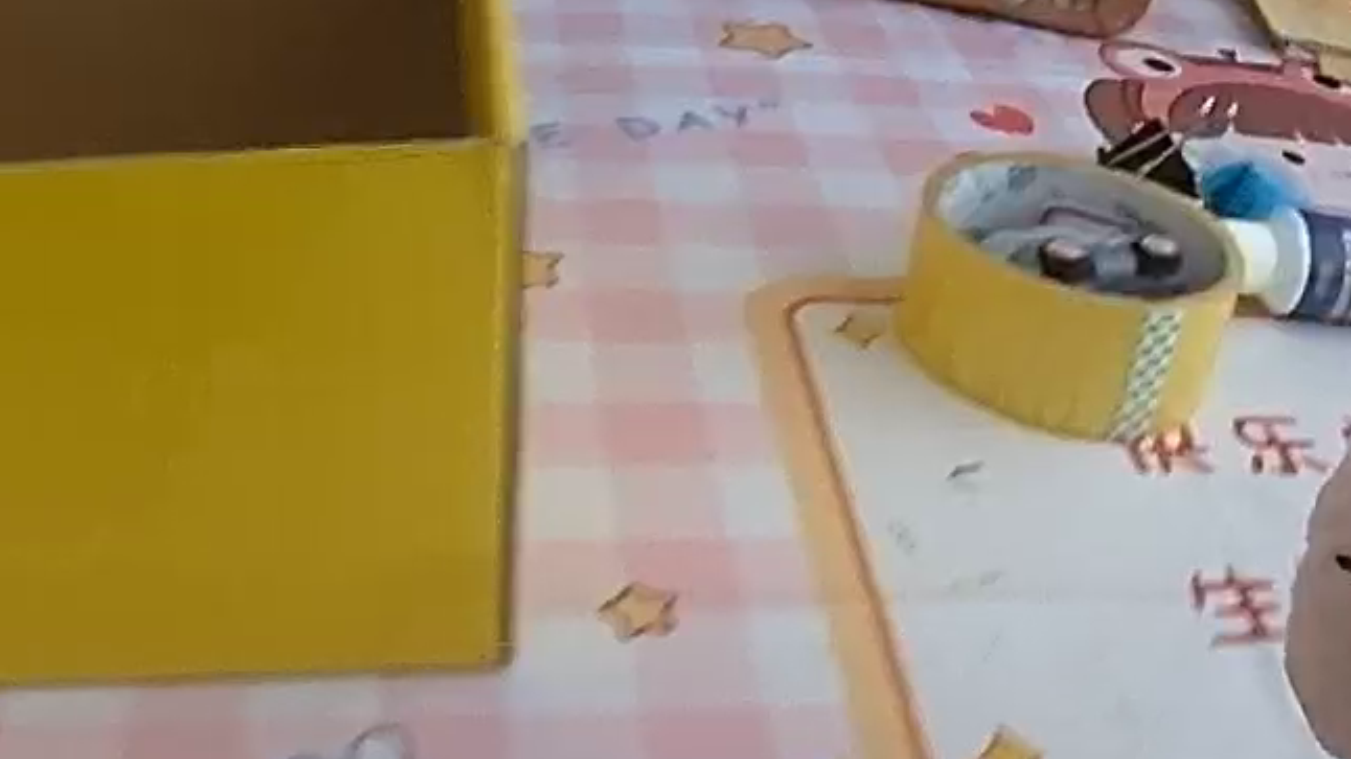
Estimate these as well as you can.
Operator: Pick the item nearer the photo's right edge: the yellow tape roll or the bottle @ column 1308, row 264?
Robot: the bottle
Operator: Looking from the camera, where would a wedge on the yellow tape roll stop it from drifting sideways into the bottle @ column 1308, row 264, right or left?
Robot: right
